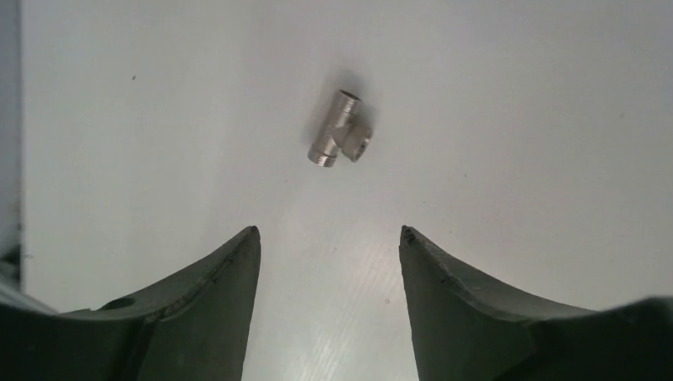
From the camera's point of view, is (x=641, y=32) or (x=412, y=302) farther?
(x=641, y=32)

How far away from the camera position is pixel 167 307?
0.07 m

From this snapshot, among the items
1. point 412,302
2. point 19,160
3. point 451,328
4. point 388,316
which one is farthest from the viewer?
point 19,160

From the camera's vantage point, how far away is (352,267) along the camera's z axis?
292 millimetres

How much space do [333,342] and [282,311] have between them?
0.05 metres

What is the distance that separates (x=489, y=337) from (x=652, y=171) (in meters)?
0.23

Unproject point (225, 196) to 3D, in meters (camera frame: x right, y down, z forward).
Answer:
(-0.093, 0.005, 0.301)

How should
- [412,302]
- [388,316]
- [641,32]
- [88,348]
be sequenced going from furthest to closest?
1. [388,316]
2. [641,32]
3. [412,302]
4. [88,348]

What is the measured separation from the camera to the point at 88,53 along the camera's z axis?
0.29 metres

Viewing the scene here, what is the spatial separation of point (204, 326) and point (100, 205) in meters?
0.33

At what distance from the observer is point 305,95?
25.6 centimetres

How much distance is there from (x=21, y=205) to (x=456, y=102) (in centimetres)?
44.9

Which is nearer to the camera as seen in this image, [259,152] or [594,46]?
[594,46]

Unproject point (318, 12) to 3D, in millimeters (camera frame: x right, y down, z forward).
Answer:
(-12, -117, 237)

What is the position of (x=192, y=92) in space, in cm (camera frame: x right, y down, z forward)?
(-11.2, -7.7, 27.8)

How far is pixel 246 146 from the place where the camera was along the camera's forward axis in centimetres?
28.1

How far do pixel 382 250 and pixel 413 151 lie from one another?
0.267 ft

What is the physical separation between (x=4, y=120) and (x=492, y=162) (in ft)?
1.46

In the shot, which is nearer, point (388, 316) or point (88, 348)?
point (88, 348)

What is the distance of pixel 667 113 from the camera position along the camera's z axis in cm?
20.6

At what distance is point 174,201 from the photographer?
317 mm

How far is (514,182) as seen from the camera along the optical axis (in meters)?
0.24

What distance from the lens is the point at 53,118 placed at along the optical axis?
32.2 centimetres
